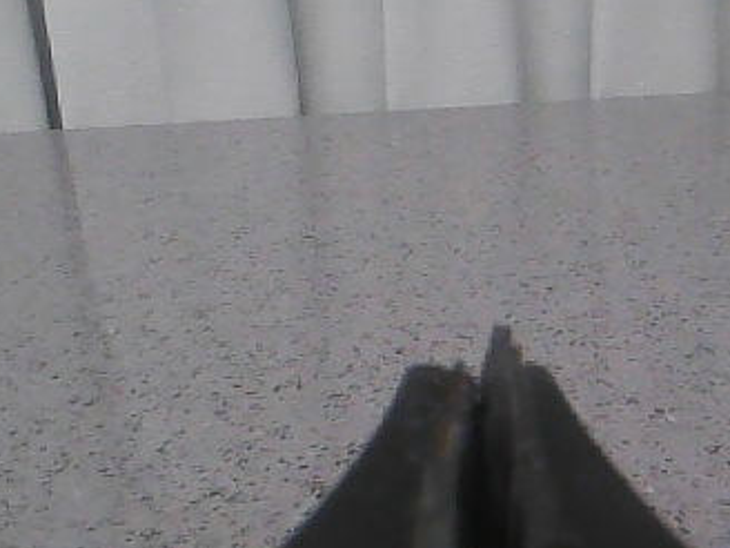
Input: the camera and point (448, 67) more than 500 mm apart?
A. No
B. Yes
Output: B
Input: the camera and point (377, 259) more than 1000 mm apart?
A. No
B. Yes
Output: A
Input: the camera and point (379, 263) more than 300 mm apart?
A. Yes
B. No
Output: A
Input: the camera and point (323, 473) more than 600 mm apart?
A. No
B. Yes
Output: A
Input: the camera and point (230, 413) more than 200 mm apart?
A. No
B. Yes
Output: B
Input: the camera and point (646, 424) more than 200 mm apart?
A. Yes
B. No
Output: A
